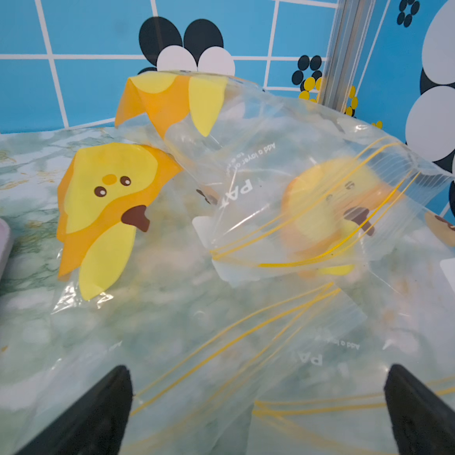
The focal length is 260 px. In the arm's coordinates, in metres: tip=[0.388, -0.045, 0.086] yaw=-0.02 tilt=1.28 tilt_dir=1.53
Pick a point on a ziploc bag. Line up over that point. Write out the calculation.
Ziploc bag: at (431, 311)
Where the gripper would land: (241, 432)
Gap right in the picture: about 0.145 m
Gap up in the picture: about 0.078 m
Picture right, in the arm's axes = (cos(yaw), sin(yaw)) = (cos(-0.02), sin(-0.02)) = (1.000, -0.020)
Picture up, in the arm's axes = (-sin(yaw), cos(yaw)) = (0.020, 1.000)
Move = gap right * picture right + gap up * picture up = 0.145 * (1.000, -0.020) + 0.078 * (0.020, 1.000) = (0.147, 0.075) m
New position = tip + move = (0.388, -0.045) + (0.147, 0.075) = (0.535, 0.030) m
Distance to move = sqrt(0.147^2 + 0.075^2) = 0.165 m
Lined up before the move (within 0.02 m)? 0.165 >= 0.02, so no
